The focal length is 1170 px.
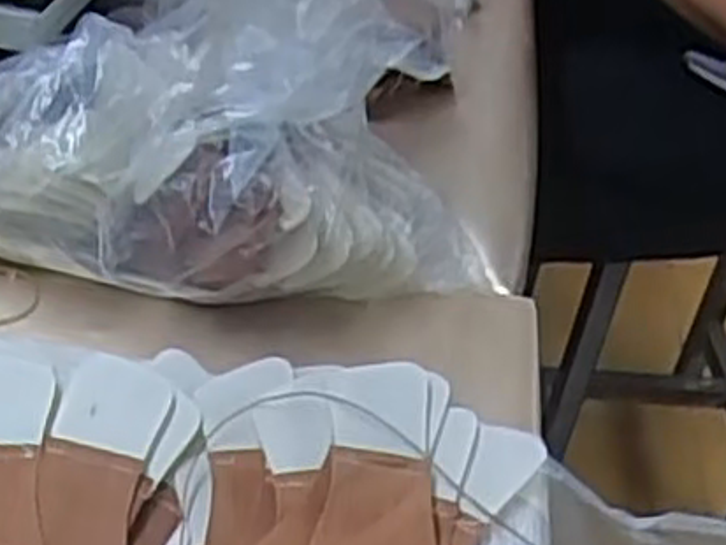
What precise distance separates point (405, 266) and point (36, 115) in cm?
20.4

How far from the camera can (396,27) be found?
0.65 metres

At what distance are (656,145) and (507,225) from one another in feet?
1.23

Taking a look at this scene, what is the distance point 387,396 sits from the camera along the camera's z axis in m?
0.54

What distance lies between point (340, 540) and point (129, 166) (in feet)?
0.70

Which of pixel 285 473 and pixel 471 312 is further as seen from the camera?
pixel 471 312

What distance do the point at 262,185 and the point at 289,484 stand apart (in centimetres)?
13.8

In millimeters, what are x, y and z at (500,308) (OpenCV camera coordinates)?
(73, 19, 645)

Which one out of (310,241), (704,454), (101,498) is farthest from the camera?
(704,454)

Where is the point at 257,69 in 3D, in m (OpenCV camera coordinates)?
(-0.053, -0.102, 0.581)

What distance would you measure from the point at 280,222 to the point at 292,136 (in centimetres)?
6.4

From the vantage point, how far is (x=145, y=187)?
55.4 centimetres

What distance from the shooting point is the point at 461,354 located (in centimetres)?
62.3

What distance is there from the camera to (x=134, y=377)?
0.54 metres

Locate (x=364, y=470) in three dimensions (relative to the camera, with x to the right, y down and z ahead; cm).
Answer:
(0.0, 8.5, 50.4)

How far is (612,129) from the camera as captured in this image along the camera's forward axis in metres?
1.03

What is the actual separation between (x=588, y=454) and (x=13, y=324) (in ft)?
3.41

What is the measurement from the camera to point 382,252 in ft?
1.95

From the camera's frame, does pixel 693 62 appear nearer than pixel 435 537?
No

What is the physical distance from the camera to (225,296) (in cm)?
58.8

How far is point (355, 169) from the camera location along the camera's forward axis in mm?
621

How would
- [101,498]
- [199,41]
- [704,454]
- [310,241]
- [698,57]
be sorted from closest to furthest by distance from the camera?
[101,498]
[310,241]
[199,41]
[698,57]
[704,454]

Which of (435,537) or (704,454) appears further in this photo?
(704,454)
